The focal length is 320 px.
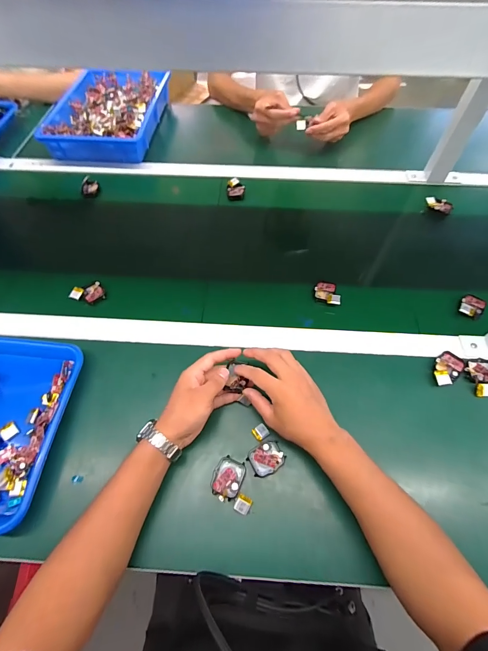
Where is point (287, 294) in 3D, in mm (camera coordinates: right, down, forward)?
(82, -60, 602)

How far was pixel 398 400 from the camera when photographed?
0.484 meters

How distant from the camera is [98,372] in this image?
1.594 feet

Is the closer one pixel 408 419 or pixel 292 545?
pixel 292 545

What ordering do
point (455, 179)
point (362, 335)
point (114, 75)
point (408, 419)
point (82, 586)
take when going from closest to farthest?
point (82, 586) < point (408, 419) < point (362, 335) < point (455, 179) < point (114, 75)

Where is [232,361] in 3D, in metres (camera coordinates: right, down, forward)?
(-0.016, 0.051, 0.451)

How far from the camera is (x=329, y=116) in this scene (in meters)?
0.721

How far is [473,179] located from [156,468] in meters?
0.821

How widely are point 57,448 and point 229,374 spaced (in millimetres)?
251

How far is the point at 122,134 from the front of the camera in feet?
2.344

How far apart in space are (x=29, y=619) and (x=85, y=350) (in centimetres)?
30.8

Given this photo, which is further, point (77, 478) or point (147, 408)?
point (147, 408)

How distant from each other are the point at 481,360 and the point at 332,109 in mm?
616

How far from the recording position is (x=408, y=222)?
2.523 ft

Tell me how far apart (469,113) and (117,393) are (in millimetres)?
797

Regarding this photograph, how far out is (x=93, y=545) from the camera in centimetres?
33.1

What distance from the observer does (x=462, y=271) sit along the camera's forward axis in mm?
636

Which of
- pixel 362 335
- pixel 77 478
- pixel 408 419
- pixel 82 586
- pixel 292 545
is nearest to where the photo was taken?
pixel 82 586

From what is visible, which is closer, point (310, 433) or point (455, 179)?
point (310, 433)

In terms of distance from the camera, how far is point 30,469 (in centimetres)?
41.3

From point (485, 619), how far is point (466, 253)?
22.43 inches

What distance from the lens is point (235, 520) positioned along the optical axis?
399mm

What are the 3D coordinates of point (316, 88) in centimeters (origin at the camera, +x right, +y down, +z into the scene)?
(20.7, -67.2, 90.3)
